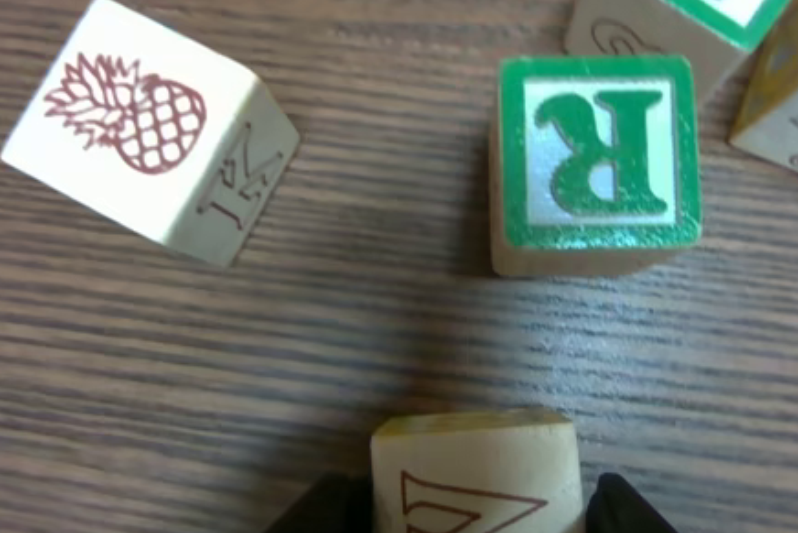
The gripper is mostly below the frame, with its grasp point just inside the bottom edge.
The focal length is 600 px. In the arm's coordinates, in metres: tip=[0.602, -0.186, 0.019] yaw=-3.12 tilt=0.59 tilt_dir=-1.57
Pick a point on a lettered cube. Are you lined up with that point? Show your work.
Lettered cube: at (595, 162)
Going straight down, the gripper lands at: (452, 509)
Gap right in the image ≈ 0.020 m
Gap up in the image ≈ 0.053 m
Image right, in the arm's axes = (cos(yaw), sin(yaw)) = (cos(-3.12), sin(-3.12)) = (-1.000, -0.022)
Image up, in the arm's axes = (-sin(yaw), cos(yaw)) = (0.022, -1.000)
Move = gap right × image right + gap up × image up = 0.020 × (-1.000, -0.022) + 0.053 × (0.022, -1.000) = (-0.019, -0.053) m
Goal = tip + move = (0.602, -0.186) + (-0.019, -0.053) = (0.583, -0.239) m
Distance to move = √((-0.019)² + (-0.053)²) = 0.056 m
Lined up (within 0.02 m)? 0.056 ≥ 0.02, so no
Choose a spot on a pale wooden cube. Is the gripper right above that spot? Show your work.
Pale wooden cube: at (156, 134)
Going straight down, the gripper lands at: (452, 509)
Gap right in the image ≈ -0.046 m
Gap up in the image ≈ 0.057 m
Image right, in the arm's axes = (cos(yaw), sin(yaw)) = (cos(-3.12), sin(-3.12)) = (-1.000, -0.022)
Image up, in the arm's axes = (-sin(yaw), cos(yaw)) = (0.022, -1.000)
Move = gap right × image right + gap up × image up = -0.046 × (-1.000, -0.022) + 0.057 × (0.022, -1.000) = (0.047, -0.056) m
Goal = tip + move = (0.602, -0.186) + (0.047, -0.056) = (0.649, -0.242) m
Distance to move = √(0.047² + (-0.056)²) = 0.073 m
Lined up (within 0.02 m)? 0.073 ≥ 0.02, so no
